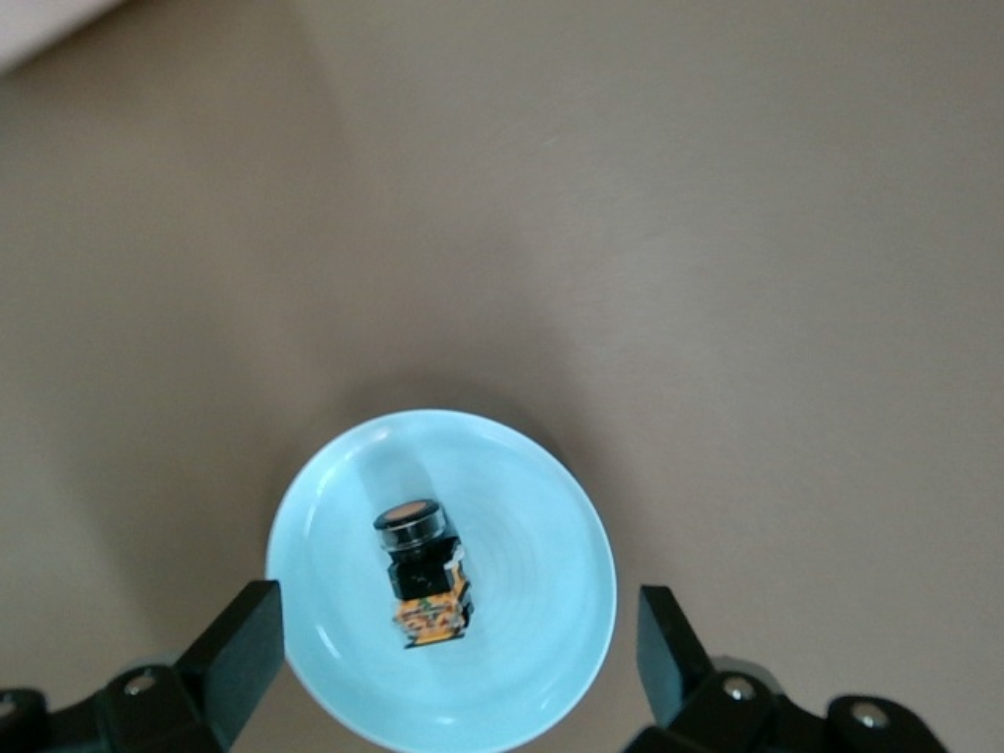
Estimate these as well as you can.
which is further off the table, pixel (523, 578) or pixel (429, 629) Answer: Pixel (429, 629)
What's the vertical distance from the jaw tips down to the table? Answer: 16.2 centimeters
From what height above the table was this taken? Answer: 31.9 centimeters
